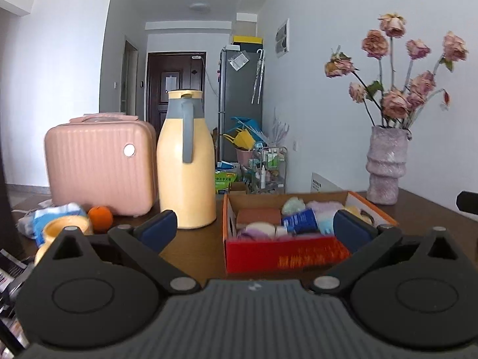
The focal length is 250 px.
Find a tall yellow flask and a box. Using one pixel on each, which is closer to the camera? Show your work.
Tall yellow flask: at (185, 145), depth ~ 47.7 cm
Box: at (293, 254), depth ~ 38.1 cm
Depths: 38.1 < 47.7
Answer: box
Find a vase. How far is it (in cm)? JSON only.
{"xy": [388, 150], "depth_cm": 65.8}
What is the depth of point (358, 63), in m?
1.150
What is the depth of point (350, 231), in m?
0.115
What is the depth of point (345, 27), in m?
1.225
